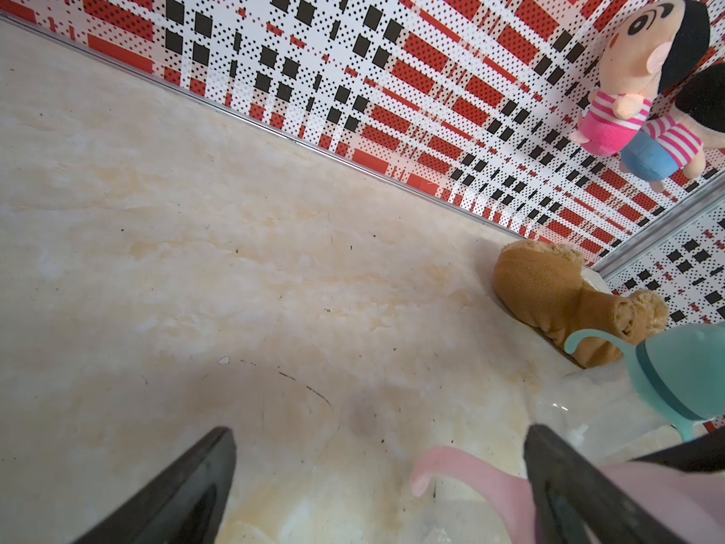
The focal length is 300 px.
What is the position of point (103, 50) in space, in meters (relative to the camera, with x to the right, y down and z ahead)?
(-0.329, -0.265, 0.404)

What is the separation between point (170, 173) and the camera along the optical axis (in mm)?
315

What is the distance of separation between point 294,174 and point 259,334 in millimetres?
228

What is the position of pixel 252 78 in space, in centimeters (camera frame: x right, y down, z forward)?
(-15.6, -26.0, 44.3)

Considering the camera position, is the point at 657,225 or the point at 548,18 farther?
the point at 657,225

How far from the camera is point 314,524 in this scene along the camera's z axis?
195mm

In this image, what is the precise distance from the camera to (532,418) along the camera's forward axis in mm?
334

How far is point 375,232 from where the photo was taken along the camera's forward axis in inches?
16.16

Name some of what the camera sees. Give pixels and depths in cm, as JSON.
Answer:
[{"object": "mint cap", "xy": [701, 372], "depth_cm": 22.4}]

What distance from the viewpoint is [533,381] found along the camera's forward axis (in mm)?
374

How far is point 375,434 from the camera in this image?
0.807ft

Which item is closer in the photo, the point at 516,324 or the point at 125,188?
the point at 125,188

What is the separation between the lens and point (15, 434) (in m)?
0.166

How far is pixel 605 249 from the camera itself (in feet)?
2.472

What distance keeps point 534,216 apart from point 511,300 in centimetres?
34.5

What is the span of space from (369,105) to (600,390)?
1.511ft

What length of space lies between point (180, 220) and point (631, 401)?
0.435 meters

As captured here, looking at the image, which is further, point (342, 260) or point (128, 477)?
point (342, 260)
